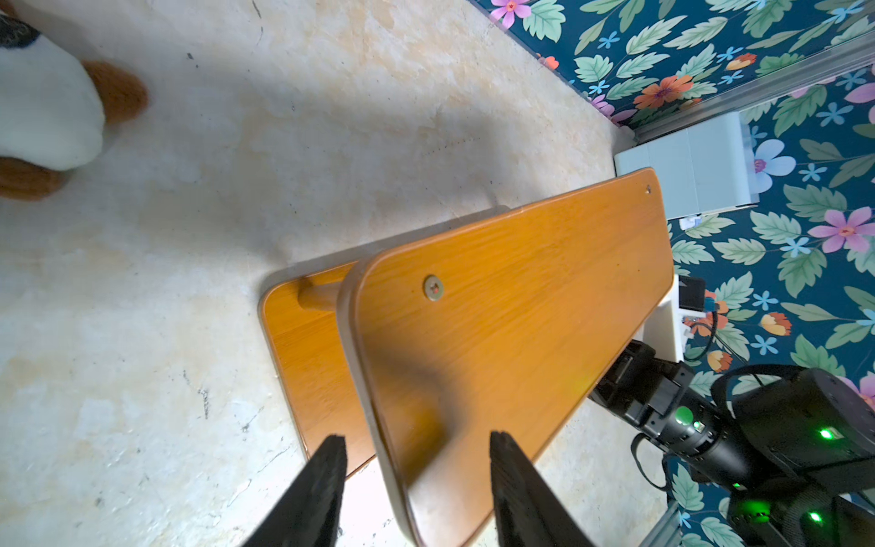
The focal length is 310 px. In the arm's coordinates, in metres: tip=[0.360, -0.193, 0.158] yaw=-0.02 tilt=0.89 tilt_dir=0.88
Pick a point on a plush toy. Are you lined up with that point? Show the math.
Plush toy: pixel (62, 97)
Spot straight below the gripper: (423, 447)
Gap right in the picture ≈ -0.117 m
Gap up in the picture ≈ 0.130 m
Picture right, in the arm's axes = (cos(yaw), sin(yaw)) = (cos(-0.02), sin(-0.02)) = (1.000, -0.020)
Picture up, in the arm's axes = (-sin(yaw), cos(yaw)) = (0.020, 1.000)
Move = gap right × picture right + gap up × picture up = -0.117 × (1.000, -0.020) + 0.130 × (0.020, 1.000) = (-0.114, 0.132) m
Target = tip + move = (0.360, -0.193) + (-0.114, 0.132) = (0.246, -0.061) m
Distance to move = √((-0.114)² + 0.132²) = 0.174 m
Lined up (within 0.02 m)? 0.174 ≥ 0.02, so no
